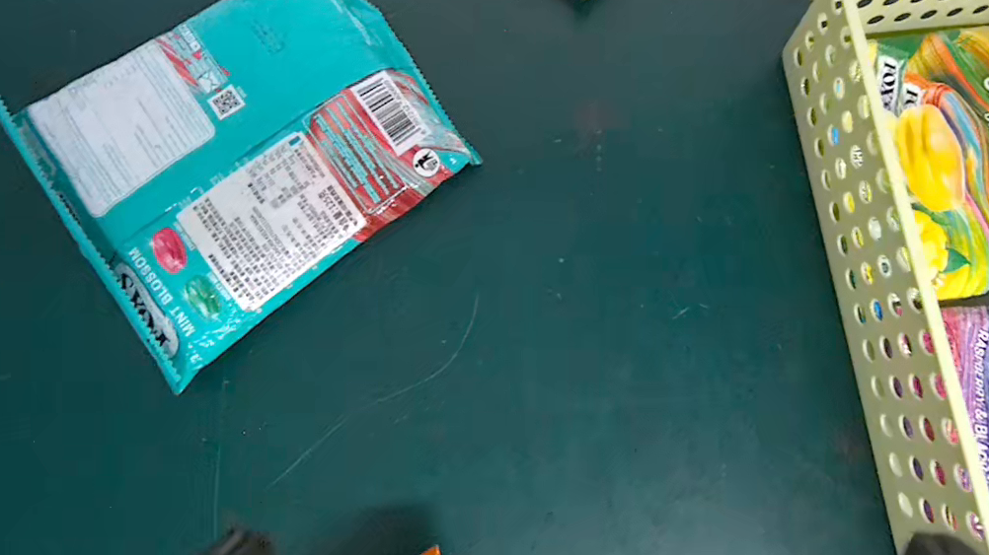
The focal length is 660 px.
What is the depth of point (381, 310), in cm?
29.2
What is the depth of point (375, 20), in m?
0.320
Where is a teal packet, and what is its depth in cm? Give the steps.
Pixel: (220, 160)
Edges: (167, 32), (324, 270)
Apparent size = √((324 − 167)² + (270 − 32)²) = 285 px
True size ≈ 12.4 cm
Distance = focal length × true size / apparent size = 660 × 12.4 / 285 = 28.7 cm
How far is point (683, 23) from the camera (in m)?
0.343
